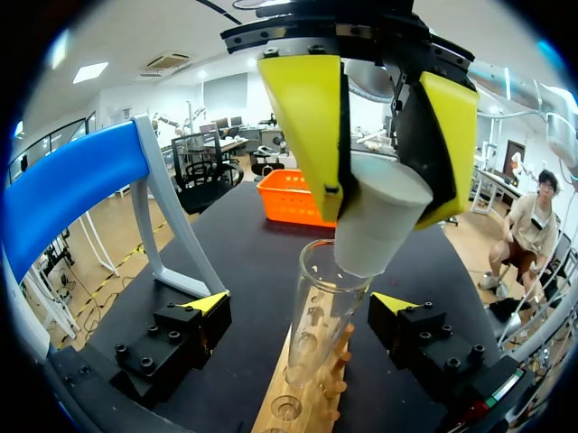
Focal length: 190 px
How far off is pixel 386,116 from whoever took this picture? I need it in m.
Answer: 4.14 metres
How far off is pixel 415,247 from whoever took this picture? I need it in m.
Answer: 0.38 metres
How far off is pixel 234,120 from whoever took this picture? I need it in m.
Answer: 4.72 metres
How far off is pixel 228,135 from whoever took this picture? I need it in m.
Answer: 3.48 metres
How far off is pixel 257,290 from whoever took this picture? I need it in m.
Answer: 0.29 metres
